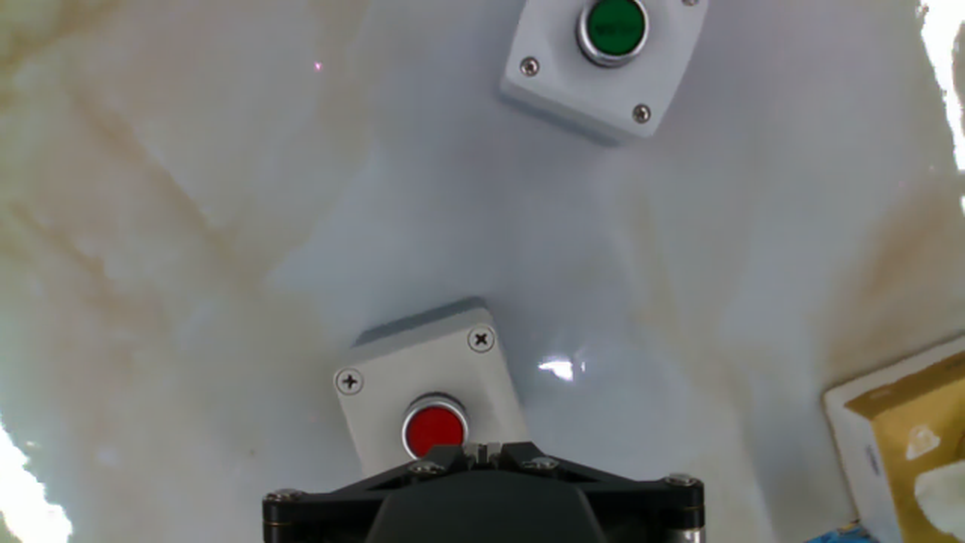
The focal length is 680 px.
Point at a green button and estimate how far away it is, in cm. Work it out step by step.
Location: (611, 29)
Edges: (588, 27), (644, 27)
Size in the image = 644 − 588 = 56 px
True size ≈ 2.3 cm
Depth = focal length × true size / size in the image = 680 × 2.3 / 56 = 27.9 cm
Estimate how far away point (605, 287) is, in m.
0.382
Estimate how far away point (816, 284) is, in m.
0.388
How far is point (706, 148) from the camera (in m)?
0.374
